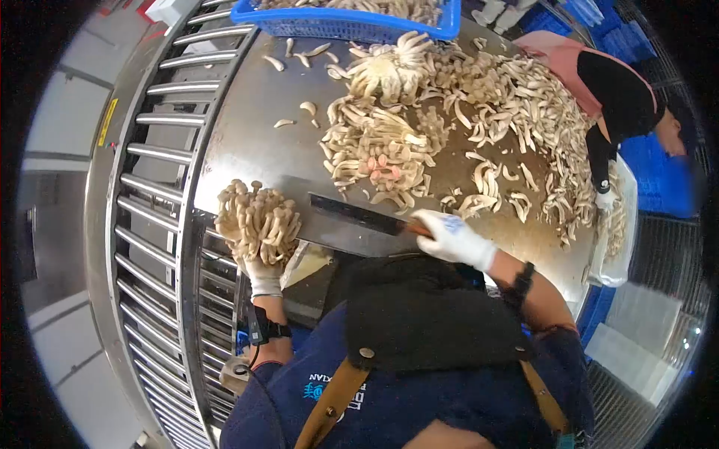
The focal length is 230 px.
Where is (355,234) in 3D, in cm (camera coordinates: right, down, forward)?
(-2.8, 0.8, 55.9)

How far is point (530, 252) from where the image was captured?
59.7 centimetres

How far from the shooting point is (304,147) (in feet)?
1.718

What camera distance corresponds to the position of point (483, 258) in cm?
34.3

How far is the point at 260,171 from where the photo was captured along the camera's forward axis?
0.537 m

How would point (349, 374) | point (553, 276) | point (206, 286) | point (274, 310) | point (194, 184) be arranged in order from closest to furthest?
point (349, 374) → point (274, 310) → point (194, 184) → point (553, 276) → point (206, 286)

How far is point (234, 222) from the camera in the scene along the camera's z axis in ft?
1.307

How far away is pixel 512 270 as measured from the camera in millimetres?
317

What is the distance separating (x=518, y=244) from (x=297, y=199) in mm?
646

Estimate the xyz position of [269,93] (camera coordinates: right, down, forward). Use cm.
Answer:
(-26.4, -37.5, 50.4)

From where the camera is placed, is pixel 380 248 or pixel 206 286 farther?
pixel 206 286

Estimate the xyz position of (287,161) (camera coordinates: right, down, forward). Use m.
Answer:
(-0.199, -0.176, 0.532)

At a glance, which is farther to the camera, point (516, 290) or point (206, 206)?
point (206, 206)

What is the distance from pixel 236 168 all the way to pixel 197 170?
0.140 m

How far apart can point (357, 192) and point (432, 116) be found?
25.8 centimetres

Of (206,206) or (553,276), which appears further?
(553,276)

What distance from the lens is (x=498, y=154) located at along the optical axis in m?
0.553

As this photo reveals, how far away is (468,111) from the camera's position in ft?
1.747

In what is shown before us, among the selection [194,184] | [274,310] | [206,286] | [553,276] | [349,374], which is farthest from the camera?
[206,286]

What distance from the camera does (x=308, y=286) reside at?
1420 mm

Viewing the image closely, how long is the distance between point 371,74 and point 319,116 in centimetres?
17.3

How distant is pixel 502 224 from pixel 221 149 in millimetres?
823

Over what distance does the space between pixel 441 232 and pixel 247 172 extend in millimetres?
491
